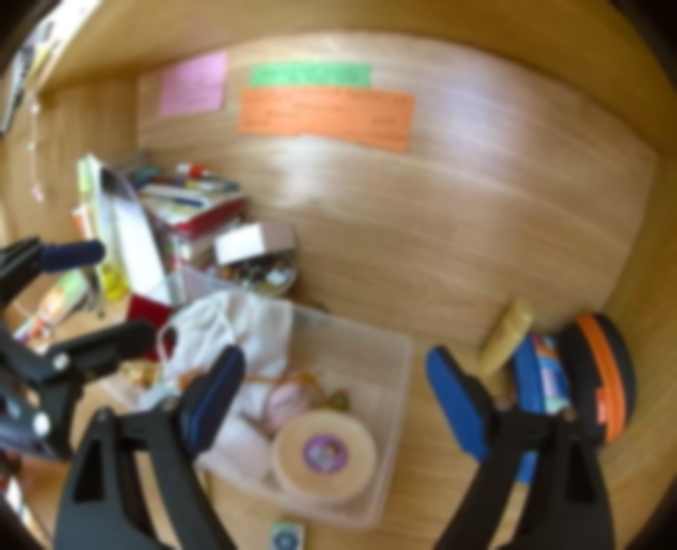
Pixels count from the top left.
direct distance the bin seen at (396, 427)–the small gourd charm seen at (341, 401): 7.5cm
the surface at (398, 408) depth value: 16.2cm
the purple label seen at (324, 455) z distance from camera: 13.8cm
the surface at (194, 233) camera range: 25.4cm
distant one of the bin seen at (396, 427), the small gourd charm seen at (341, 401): the small gourd charm
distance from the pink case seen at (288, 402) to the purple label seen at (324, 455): 4.9cm
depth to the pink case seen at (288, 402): 17.2cm
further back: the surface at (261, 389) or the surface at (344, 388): the surface at (344, 388)
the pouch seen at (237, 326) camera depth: 17.2cm
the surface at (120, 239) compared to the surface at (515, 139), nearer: the surface at (515, 139)
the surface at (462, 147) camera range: 21.0cm
